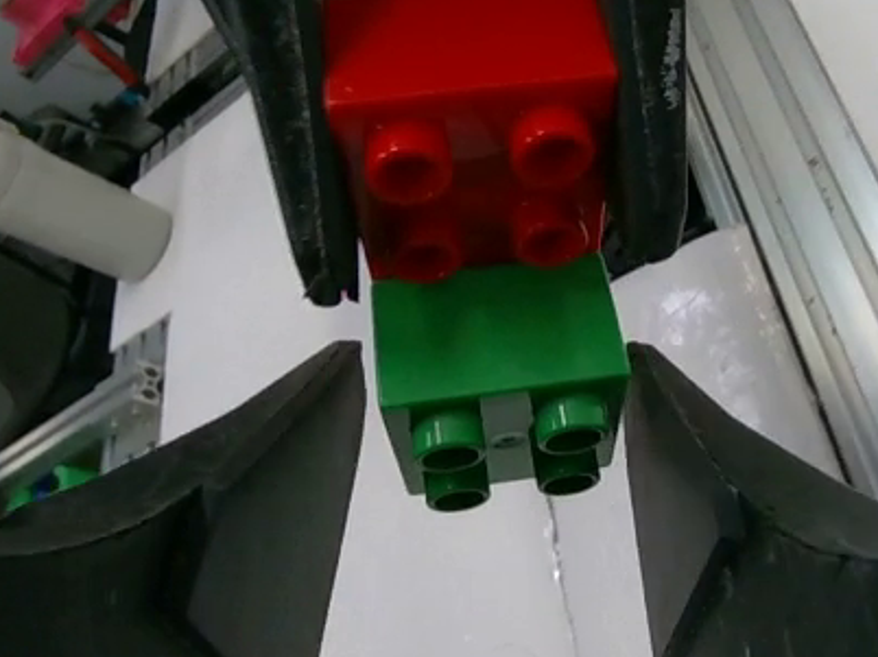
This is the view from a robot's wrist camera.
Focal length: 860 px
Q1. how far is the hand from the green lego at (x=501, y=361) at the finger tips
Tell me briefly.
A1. The gap is 41 mm.

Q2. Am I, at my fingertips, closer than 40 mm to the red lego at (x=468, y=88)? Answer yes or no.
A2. No.

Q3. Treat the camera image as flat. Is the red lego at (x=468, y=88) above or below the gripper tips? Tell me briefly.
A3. In the camera image, the red lego at (x=468, y=88) is above the gripper tips.

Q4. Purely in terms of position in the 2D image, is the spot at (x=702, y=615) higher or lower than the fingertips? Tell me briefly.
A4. In the 2D image, the spot at (x=702, y=615) appears lower than the fingertips.

